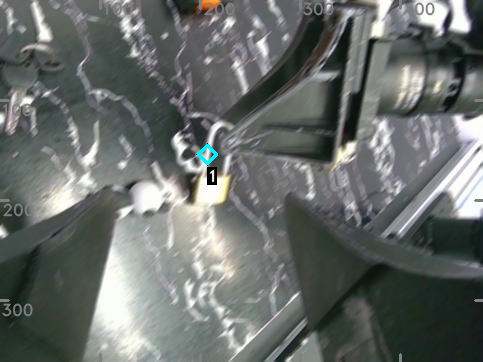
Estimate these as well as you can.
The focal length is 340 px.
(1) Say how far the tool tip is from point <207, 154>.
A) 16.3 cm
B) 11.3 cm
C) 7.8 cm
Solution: A)
